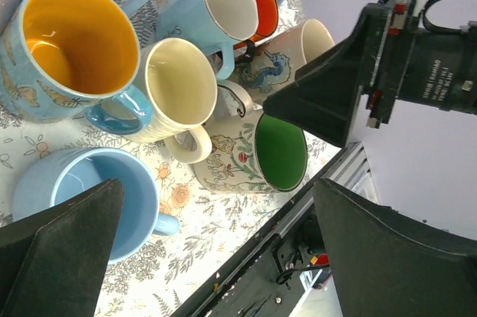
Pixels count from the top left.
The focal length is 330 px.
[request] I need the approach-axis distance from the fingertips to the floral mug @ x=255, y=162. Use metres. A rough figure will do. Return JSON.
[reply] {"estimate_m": 0.13}
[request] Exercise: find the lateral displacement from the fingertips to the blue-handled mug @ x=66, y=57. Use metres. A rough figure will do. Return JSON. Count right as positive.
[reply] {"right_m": -0.15}
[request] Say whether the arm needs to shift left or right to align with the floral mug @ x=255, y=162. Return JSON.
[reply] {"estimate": "right"}
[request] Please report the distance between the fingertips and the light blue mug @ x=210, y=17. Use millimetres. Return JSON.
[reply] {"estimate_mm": 229}
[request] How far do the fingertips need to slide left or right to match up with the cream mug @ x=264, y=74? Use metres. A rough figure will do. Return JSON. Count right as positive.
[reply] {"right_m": 0.05}
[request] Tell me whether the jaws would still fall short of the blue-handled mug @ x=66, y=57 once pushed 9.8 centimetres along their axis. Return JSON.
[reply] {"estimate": true}
